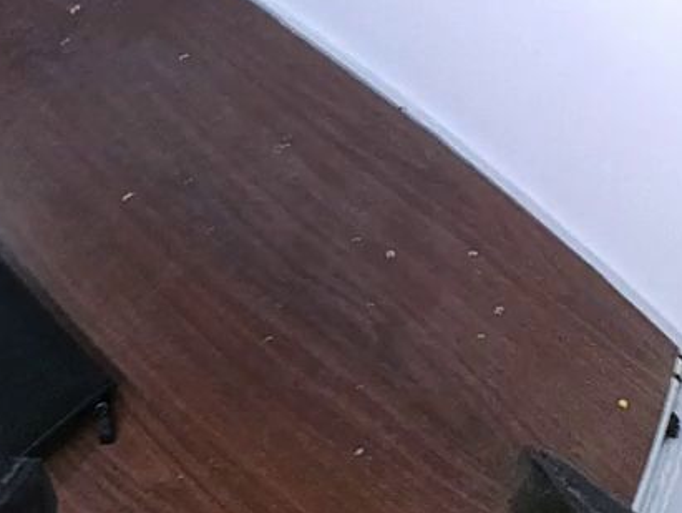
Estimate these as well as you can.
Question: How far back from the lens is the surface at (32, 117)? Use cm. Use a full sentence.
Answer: The estimated depth of the surface at (32, 117) from the camera is 42.7 cm.

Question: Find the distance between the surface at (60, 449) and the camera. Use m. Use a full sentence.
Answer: In camera coordinates, the surface at (60, 449) has a depth of 0.320 m.

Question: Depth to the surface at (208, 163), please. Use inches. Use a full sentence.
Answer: Along the camera's viewing axis, the surface at (208, 163) is 18.4 in out.

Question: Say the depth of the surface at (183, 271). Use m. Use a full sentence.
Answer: Seen from the camera, the surface at (183, 271) lies at a depth of 0.413 m.

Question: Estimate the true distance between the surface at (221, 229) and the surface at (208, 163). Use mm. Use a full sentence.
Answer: The 3D distance between the surface at (221, 229) and the surface at (208, 163) comes to 67 mm.

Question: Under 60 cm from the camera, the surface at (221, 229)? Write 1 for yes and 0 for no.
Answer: 1

